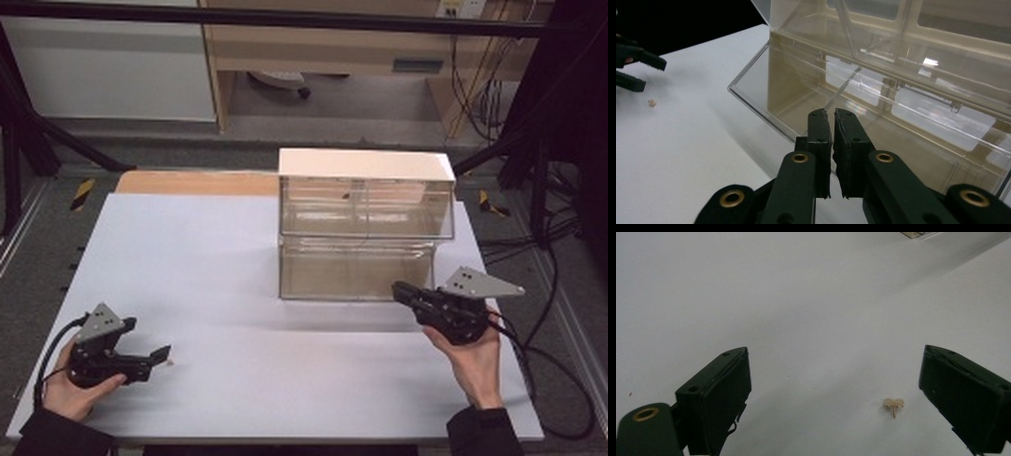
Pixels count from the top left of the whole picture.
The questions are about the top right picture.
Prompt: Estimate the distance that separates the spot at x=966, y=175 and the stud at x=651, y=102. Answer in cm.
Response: Around 49 centimeters.

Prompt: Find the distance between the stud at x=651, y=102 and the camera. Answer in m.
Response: Around 0.36 meters.

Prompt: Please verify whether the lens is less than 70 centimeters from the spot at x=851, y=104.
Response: Yes.

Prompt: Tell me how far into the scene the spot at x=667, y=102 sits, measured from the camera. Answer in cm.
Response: Around 36 centimeters.

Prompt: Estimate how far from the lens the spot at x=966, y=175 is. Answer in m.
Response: Around 0.23 meters.

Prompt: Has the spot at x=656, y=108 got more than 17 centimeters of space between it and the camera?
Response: Yes.

